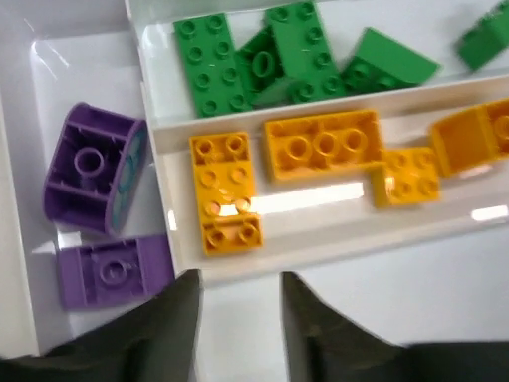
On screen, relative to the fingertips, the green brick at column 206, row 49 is higher.
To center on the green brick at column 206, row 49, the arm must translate left.
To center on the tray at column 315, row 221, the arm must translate right.
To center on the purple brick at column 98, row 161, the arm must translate left.
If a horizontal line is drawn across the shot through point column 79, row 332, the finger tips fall above it.
